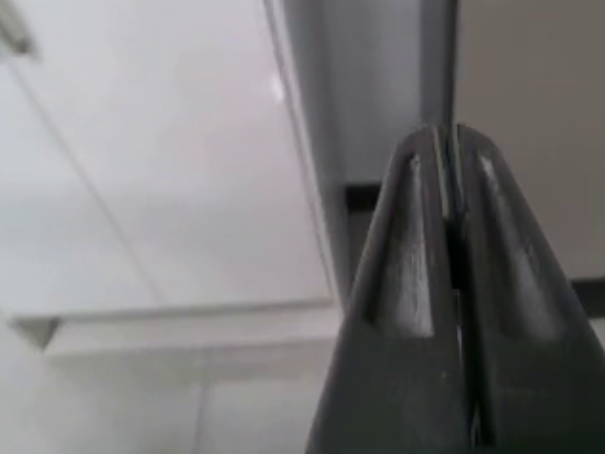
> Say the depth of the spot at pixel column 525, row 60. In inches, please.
26.5 in.
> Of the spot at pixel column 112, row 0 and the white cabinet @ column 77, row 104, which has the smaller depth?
The spot at pixel column 112, row 0.
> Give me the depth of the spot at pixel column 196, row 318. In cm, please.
118.6 cm.
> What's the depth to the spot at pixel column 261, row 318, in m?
1.179 m.
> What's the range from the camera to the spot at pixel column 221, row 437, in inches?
42.7 in.
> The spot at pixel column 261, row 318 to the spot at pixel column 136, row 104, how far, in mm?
570 mm.
